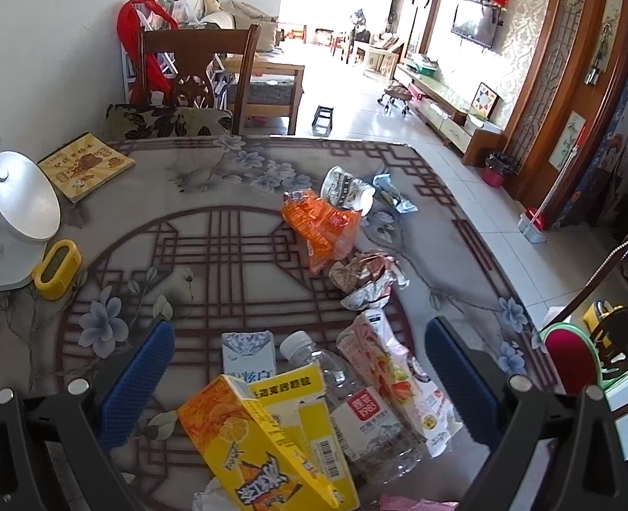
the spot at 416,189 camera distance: 59 centimetres
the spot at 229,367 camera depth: 27 centimetres
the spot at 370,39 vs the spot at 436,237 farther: the spot at 370,39
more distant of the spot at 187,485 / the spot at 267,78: the spot at 267,78
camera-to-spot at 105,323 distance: 30 centimetres
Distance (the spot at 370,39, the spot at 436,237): 495 centimetres
